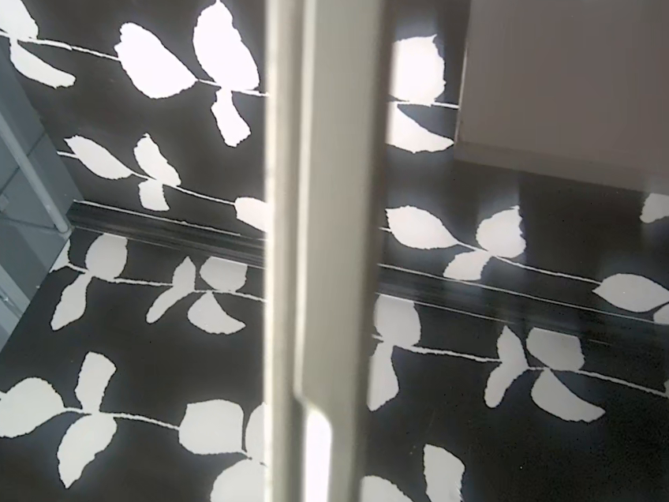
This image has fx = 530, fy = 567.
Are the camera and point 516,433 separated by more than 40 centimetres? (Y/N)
Y

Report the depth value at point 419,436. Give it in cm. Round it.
71 centimetres

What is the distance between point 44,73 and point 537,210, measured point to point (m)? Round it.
0.65 metres

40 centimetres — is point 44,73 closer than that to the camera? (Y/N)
N

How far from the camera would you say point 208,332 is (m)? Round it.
0.79 metres

